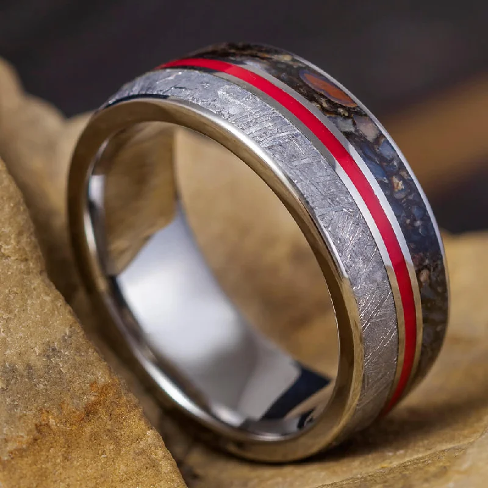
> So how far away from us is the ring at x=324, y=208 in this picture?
Estimated at 2.1 in.
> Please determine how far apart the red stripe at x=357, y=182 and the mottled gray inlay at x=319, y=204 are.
Best guess: 0.1 in.
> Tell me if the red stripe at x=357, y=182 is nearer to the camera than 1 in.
no
